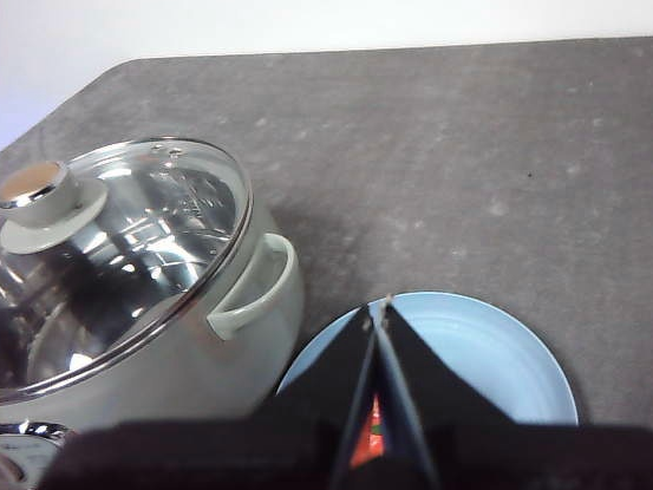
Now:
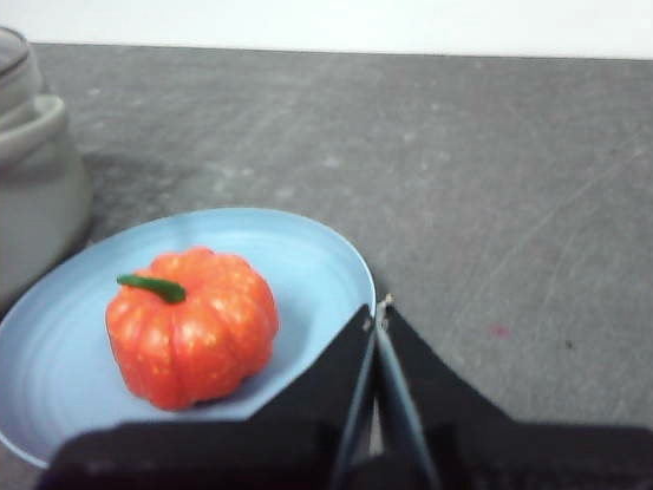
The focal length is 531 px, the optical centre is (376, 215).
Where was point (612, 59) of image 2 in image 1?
out of view
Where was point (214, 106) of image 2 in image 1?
[371, 136]
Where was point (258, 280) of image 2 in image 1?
hidden
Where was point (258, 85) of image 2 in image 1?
[407, 103]
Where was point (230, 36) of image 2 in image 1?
[369, 36]
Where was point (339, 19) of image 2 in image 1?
[480, 11]
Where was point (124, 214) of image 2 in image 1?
[322, 280]
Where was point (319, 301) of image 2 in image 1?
[516, 394]
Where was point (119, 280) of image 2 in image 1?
hidden
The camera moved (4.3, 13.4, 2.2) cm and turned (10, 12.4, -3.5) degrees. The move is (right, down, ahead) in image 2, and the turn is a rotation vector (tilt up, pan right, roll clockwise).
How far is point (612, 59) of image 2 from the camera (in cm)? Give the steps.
In image 1: out of view, so can't triangulate
Depth by eye ≈ 68.2 cm
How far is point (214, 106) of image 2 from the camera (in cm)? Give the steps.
In image 1: (371, 136)
Lens distortion: small
Corrected for the turn = (371, 136) rotated by (-10, -12.4, 3.5) degrees = (257, 225)
Parallax in y = 225 − 106 = 119 px
Pixels from centre = 225 − 215 = 10 px
Depth = (focal length × move down − pixels from centre × move ahead) ÷ parallax = (531 × 13.4 − 10 × 2.2) ÷ 119 = (7115.4 − 22) ÷ 119 = 7093.4 ÷ 119 = 59.6 cm
